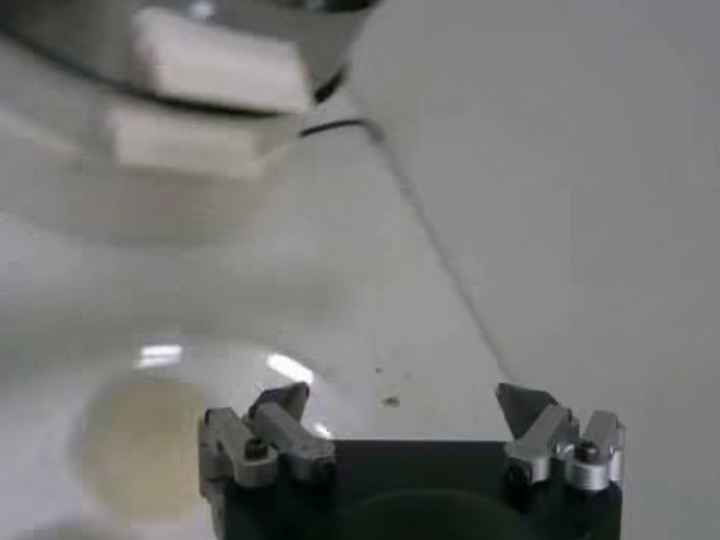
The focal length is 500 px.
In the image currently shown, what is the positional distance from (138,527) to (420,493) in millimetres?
215

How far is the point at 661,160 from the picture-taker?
0.400m

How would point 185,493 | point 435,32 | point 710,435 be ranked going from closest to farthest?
point 185,493
point 710,435
point 435,32

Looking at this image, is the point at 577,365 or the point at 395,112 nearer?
the point at 577,365

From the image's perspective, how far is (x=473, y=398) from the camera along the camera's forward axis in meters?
0.431

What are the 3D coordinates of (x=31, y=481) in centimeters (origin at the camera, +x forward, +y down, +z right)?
(26.6, 11.1, -17.3)

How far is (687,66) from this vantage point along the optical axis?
380 mm

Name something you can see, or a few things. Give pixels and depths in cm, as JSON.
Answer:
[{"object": "baozi", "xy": [139, 433], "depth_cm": 30.0}]

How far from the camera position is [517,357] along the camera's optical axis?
1.572 ft

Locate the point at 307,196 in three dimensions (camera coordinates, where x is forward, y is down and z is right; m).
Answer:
(0.457, -0.067, -0.047)

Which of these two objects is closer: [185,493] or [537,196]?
[185,493]

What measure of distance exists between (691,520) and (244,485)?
0.422 meters

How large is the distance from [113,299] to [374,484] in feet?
0.854

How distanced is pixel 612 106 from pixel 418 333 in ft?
0.871

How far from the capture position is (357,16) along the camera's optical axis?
0.258 meters

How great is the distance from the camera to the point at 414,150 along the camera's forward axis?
1.836ft

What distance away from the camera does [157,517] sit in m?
0.287

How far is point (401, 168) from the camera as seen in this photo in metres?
0.533
